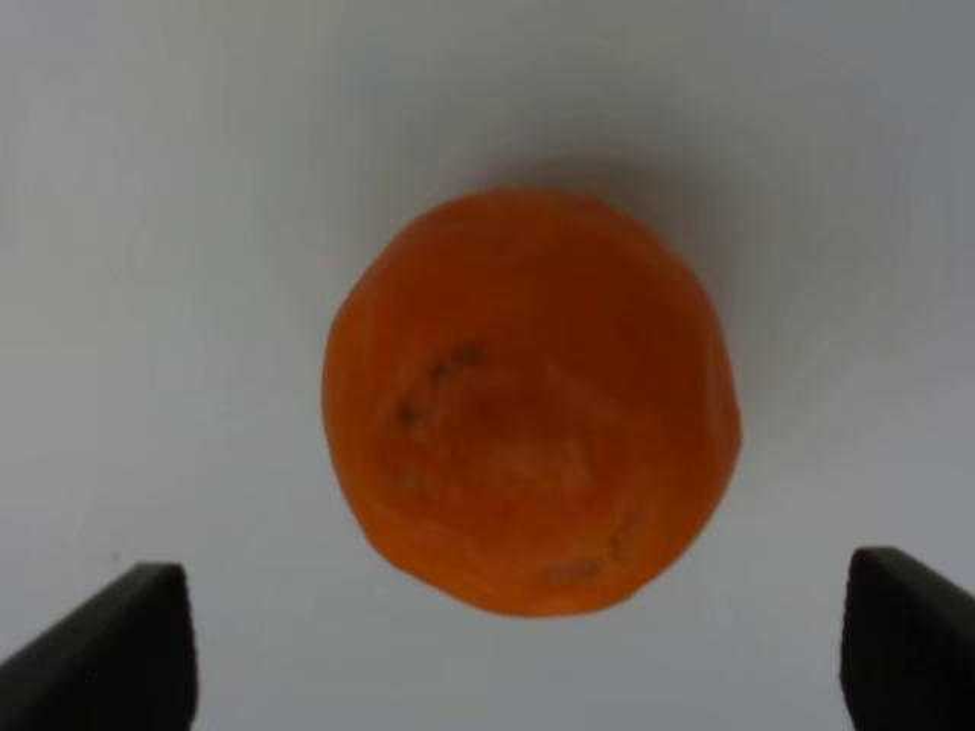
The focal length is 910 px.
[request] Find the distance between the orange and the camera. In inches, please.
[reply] About 5.4 inches
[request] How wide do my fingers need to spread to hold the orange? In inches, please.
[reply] About 2.8 inches
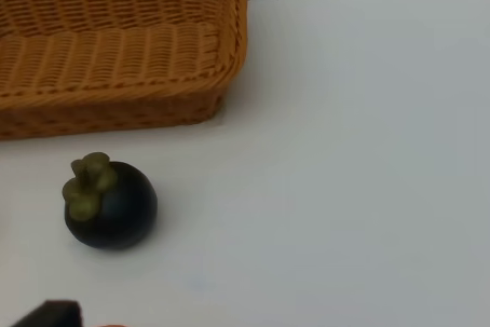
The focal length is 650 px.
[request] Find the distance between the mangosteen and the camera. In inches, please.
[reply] About 17.4 inches
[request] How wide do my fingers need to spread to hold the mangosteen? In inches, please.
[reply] About 2.6 inches
